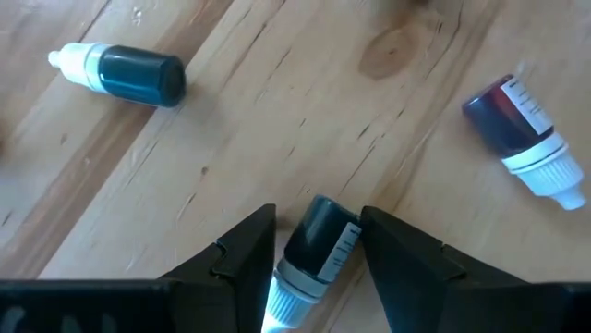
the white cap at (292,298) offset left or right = left 0.5 in
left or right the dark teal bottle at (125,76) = left
